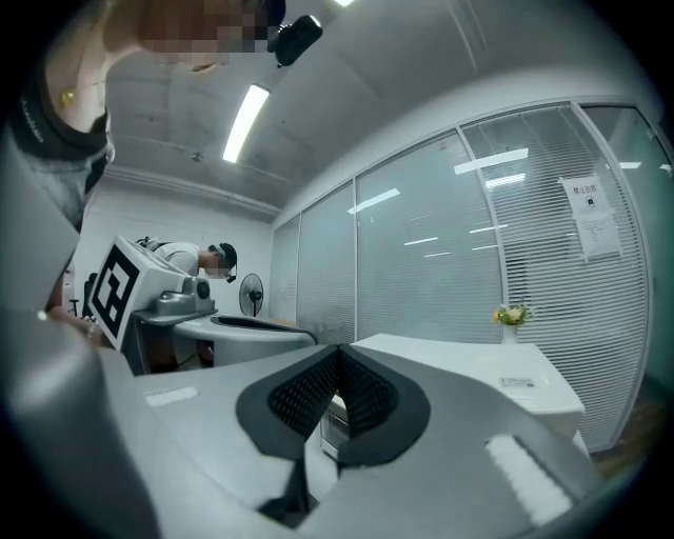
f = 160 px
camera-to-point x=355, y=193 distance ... 156 cm.
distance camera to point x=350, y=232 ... 156 cm.
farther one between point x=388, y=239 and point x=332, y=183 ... Point x=332, y=183.
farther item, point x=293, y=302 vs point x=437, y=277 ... Point x=293, y=302.
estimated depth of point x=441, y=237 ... 94 cm.
